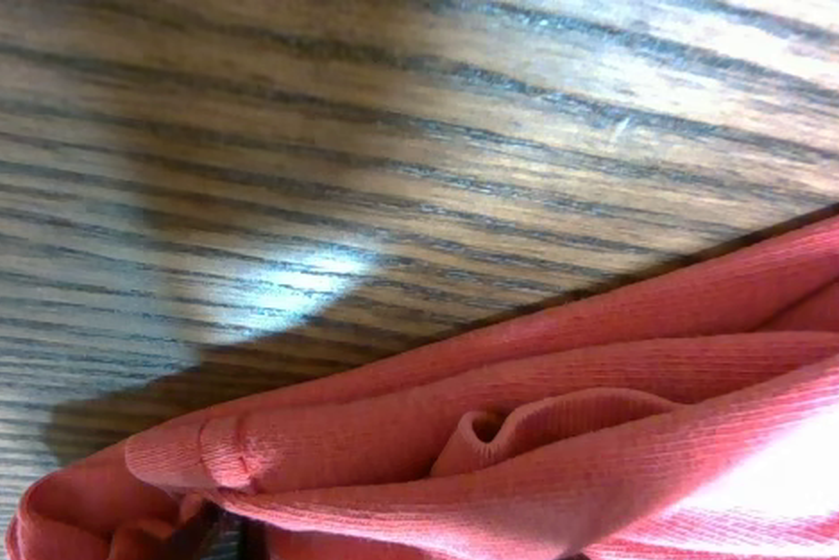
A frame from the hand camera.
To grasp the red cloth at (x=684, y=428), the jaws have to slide right.
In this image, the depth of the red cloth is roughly 62 mm.
